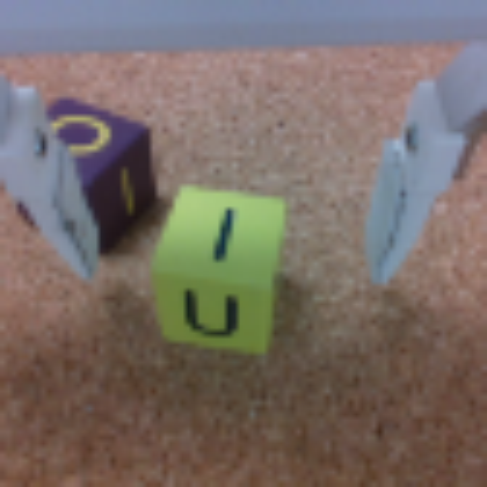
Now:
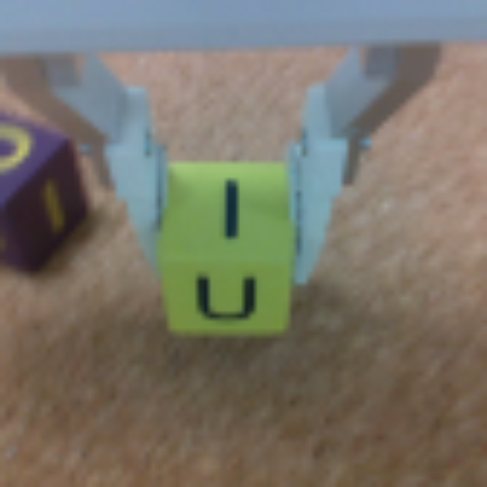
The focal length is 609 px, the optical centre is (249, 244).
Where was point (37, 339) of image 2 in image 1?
[108, 311]
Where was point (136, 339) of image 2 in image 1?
hidden
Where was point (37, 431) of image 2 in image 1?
[107, 395]
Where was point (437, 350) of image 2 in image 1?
out of view
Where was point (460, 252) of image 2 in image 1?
out of view
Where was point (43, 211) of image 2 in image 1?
[118, 194]
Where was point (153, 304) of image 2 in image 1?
hidden
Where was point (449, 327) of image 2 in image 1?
out of view
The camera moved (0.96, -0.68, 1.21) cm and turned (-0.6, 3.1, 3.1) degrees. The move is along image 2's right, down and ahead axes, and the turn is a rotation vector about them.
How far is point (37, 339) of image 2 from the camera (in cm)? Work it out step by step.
In image 1: (108, 311)
Lens distortion: small
With the camera's turn undone = (108, 311) rotated by (0.6, -3.1, -3.1) degrees = (77, 314)
Parallax in x = 77 − 37 = 40 px
Pixels from centre = 77 − 249 = -172 px
Depth = (focal length × move right − pixels from centre × move ahead) ÷ parallax = (609 × 0.96 − (-172) × 1.21) ÷ 40 = (584.64 − (-208.12)) ÷ 40 = 792.76 ÷ 40 = 19.8 cm
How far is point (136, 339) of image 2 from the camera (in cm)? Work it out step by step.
In image 1: hidden, so can't triangulate
Depth ≈ 20.9 cm
